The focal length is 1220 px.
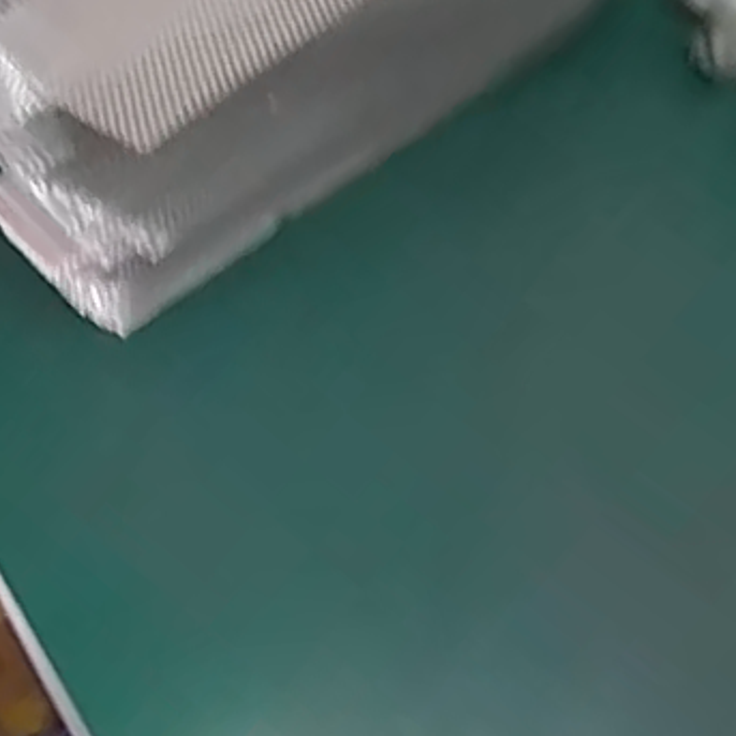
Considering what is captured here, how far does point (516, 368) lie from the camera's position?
601 mm

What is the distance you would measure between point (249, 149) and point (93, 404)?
15.0cm

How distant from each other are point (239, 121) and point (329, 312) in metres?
0.126

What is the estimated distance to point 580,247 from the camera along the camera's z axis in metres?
0.617

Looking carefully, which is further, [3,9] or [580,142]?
[580,142]

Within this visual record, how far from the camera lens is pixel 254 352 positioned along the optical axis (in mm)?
600

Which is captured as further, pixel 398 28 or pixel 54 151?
pixel 398 28

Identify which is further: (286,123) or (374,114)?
(374,114)

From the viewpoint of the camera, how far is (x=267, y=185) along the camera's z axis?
0.556m

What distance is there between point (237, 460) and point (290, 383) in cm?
4.6

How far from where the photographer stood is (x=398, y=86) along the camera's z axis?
1.897 ft

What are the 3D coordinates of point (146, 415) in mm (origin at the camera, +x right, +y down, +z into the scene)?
(-109, 23, 589)

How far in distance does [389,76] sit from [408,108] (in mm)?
40

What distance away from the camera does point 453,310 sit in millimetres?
605

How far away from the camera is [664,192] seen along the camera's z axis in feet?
2.068

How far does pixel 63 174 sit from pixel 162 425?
157 millimetres

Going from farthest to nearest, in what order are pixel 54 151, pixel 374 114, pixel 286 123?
1. pixel 374 114
2. pixel 286 123
3. pixel 54 151

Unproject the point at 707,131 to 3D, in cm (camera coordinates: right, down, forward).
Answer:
(16.6, -11.7, 64.9)

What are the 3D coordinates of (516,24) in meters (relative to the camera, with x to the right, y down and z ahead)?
(0.069, -0.166, 0.620)

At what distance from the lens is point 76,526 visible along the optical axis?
562 mm

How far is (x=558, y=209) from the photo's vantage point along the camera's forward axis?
62.2 cm

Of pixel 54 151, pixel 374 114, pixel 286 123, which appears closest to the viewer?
pixel 54 151

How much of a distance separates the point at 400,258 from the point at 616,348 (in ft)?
0.364
